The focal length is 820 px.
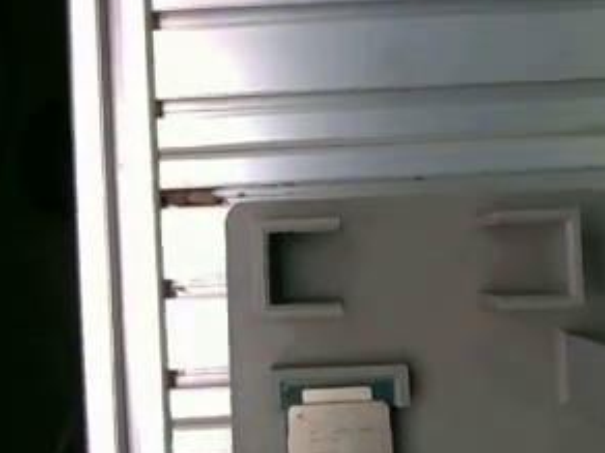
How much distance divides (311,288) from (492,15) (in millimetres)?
145

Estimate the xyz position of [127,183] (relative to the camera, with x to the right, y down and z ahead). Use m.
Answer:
(-0.077, -0.019, 0.362)

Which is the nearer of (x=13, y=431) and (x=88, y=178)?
(x=88, y=178)

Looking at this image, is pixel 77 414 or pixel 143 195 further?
pixel 77 414

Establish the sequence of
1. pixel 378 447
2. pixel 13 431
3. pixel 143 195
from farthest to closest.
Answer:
pixel 13 431, pixel 143 195, pixel 378 447

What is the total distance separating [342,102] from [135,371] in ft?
0.491

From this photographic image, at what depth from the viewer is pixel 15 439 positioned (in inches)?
46.12

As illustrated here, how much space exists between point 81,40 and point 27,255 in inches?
34.34

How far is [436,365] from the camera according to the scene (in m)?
0.354

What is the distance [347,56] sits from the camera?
363 millimetres

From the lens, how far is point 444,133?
363 mm

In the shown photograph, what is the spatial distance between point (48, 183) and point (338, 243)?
90.3 centimetres

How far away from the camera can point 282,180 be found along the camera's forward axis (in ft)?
1.191

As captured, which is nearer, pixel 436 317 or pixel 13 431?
pixel 436 317

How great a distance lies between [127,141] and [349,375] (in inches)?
5.51

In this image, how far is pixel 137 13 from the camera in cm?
36.1

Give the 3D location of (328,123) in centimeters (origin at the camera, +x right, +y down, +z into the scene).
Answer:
(1.1, -4.6, 36.3)

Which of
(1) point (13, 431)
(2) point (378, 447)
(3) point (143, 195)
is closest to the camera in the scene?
(2) point (378, 447)

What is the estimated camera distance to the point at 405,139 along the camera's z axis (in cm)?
36.3

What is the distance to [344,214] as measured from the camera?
14.03 inches

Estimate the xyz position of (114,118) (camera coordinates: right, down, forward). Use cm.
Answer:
(-8.4, -4.8, 36.4)

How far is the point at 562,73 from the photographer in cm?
36.3
